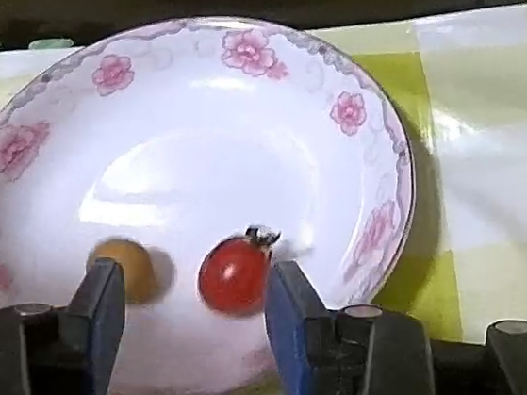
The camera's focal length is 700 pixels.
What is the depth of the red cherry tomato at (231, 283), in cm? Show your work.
True size ≈ 2.9 cm
Edge pixels: (227, 314), (239, 236)
Size in pixels = sqrt((239 - 227)^2 + (314 - 236)^2) = 79 px
Distance from the camera = focal length * true size / size in pixels = 700 * 2.9 / 79 = 25.7 cm
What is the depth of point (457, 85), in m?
0.31
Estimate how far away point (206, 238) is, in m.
0.28
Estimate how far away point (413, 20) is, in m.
0.34
